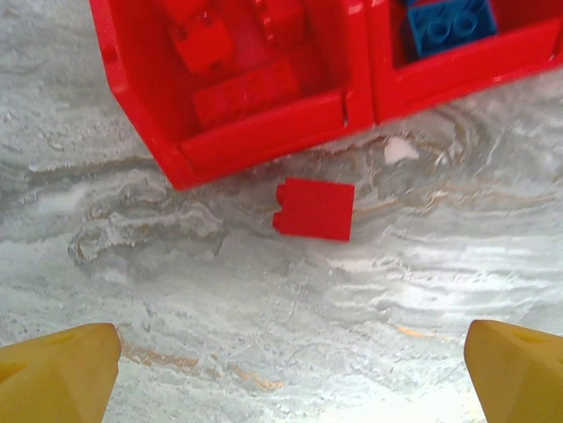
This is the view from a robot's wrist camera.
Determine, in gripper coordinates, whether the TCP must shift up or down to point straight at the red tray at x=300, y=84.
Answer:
up
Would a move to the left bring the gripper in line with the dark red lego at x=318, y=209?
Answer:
nope
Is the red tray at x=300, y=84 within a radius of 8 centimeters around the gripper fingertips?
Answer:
nope
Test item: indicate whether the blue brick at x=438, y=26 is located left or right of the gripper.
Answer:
right
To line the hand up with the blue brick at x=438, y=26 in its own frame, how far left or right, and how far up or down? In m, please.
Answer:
0.089 meters to the right, 0.084 meters up
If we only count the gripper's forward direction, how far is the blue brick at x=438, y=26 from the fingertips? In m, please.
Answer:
about 0.166 meters
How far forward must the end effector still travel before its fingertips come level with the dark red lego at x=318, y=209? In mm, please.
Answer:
about 103 millimeters
